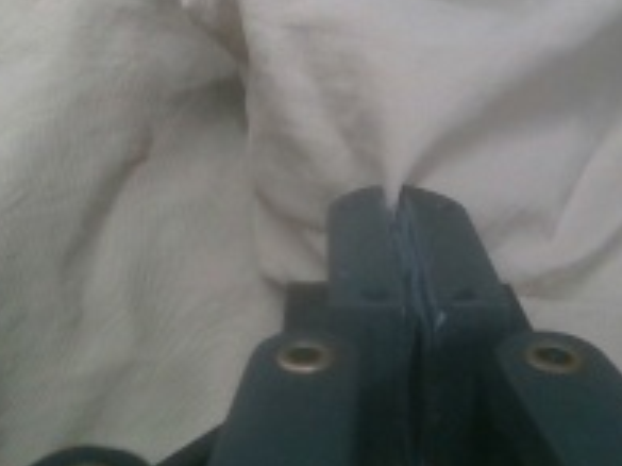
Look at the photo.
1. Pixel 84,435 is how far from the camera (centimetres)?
The camera is 13.3 cm from pixel 84,435.
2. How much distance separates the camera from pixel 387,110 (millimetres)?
It's 122 mm away.
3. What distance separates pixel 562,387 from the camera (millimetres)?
The camera is 67 mm from pixel 562,387.
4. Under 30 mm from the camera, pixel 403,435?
no
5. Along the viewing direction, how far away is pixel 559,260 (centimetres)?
Roughly 14.6 cm from the viewpoint.
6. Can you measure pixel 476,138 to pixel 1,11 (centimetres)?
approx 13.3 cm
